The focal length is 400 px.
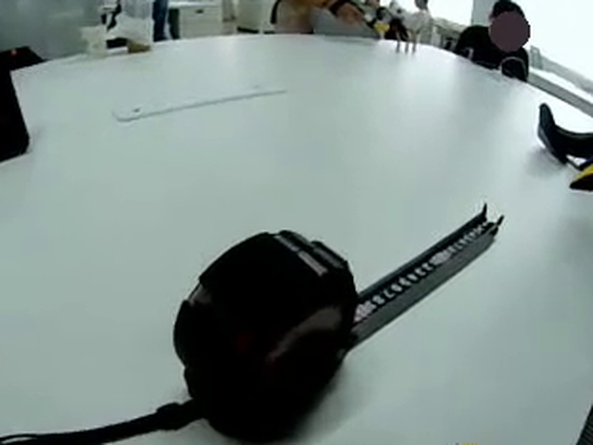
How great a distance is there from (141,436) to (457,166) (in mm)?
487

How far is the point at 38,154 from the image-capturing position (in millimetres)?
395

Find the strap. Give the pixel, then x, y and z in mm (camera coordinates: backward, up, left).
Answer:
(71, 442), at (-148, -104, 104)

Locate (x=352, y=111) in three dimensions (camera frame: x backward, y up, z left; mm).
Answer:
(-628, 178, -93)

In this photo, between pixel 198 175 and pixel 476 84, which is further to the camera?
pixel 476 84

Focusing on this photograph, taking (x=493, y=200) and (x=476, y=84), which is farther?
(x=476, y=84)

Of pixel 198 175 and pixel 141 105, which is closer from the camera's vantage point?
pixel 198 175

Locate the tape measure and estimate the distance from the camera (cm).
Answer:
(267, 329), 14.1 cm

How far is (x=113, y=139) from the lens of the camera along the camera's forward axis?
1.454 feet

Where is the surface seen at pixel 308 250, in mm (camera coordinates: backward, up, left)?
(-166, -11, -5)

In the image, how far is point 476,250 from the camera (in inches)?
13.19

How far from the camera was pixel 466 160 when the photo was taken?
0.54 metres

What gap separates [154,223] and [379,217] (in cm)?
19.8

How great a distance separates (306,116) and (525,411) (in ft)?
1.54

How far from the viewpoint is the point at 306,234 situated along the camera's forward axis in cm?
32.8

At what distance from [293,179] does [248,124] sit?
154mm

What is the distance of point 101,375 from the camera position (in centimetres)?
18.8

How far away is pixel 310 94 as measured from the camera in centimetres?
68.0

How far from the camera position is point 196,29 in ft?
10.71
